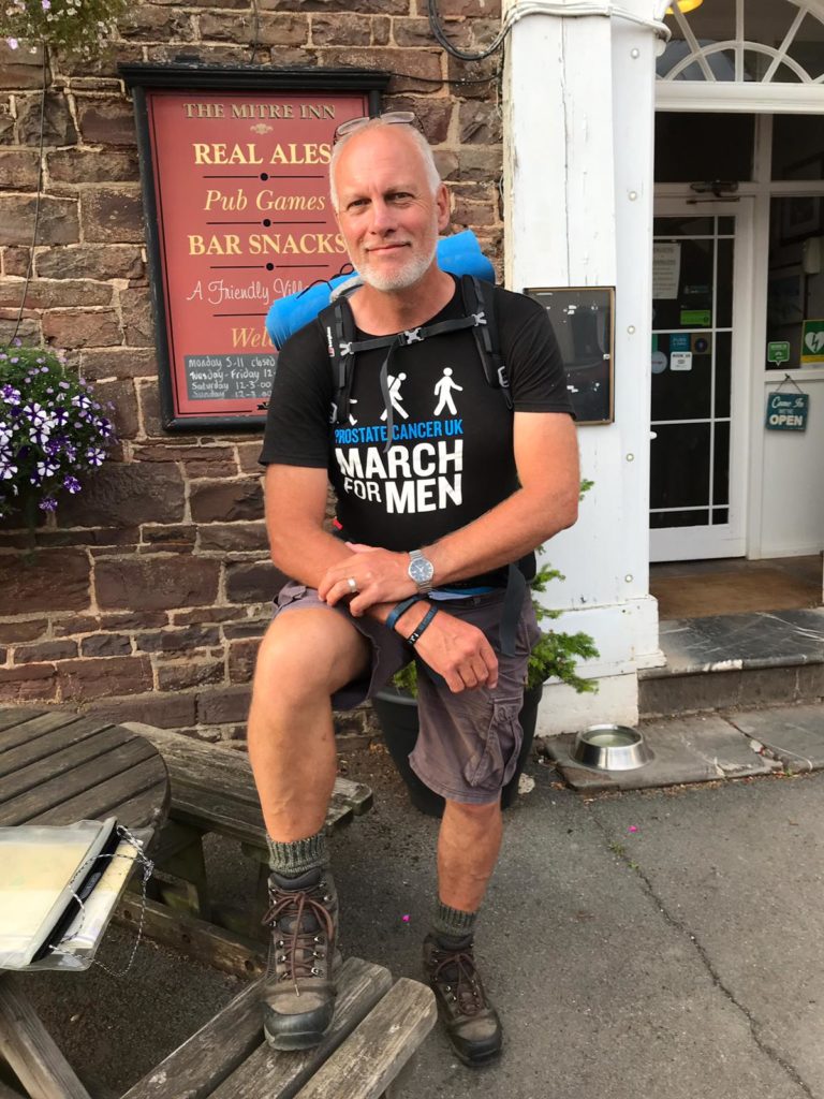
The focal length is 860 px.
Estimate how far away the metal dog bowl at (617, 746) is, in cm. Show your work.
Edge pixels: (573, 753), (652, 753)
Physical size ≈ 33.6 cm
Size in pixels = 652 - 573 = 79 px
Distance = focal length * physical size / size in pixels = 860 * 33.6 / 79 = 365.8 cm
